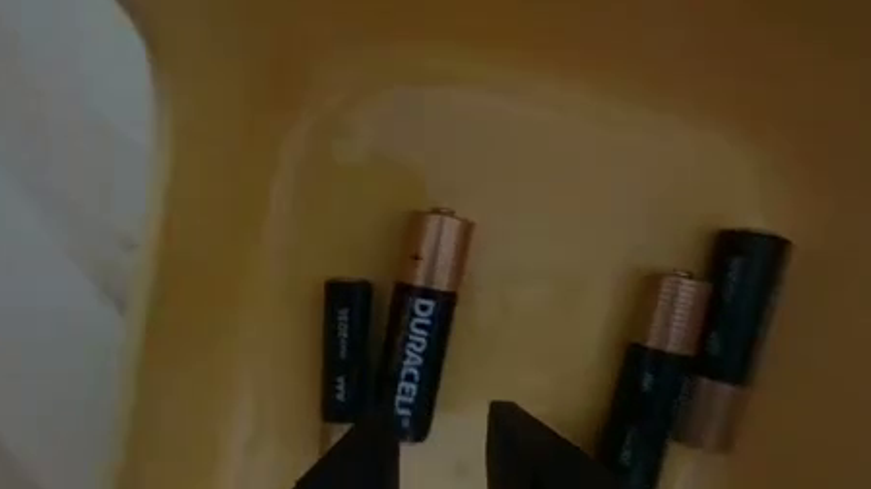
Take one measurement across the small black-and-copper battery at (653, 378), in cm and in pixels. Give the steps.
Real span ≈ 1.4 cm
Edges: (622, 370), (687, 388)
Apparent span = √((687 − 622)² + (388 − 370)²) = 67 px
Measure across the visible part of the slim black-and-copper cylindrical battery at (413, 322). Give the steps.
Real span ≈ 1.3 cm
Edges: (389, 317), (449, 330)
Apparent span = √((449 − 389)² + (330 − 317)²) = 61 px
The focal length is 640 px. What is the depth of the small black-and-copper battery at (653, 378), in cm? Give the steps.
Depth = focal length × real span ÷ apparent span = 640 × 1.4 ÷ 67 = 13.4 cm
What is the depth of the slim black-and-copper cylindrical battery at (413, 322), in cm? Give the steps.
Depth = focal length × real span ÷ apparent span = 640 × 1.3 ÷ 61 = 13.6 cm
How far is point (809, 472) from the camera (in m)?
0.149
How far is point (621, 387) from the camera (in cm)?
14.2
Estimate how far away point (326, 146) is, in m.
0.137
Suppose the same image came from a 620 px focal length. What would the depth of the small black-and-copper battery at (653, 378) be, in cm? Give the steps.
Depth = focal length × real span ÷ apparent span = 620 × 1.4 ÷ 67 = 13.0 cm
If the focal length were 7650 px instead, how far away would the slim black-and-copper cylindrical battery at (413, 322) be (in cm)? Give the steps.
Depth = focal length × real span ÷ apparent span = 7650 × 1.3 ÷ 61 = 163.0 cm
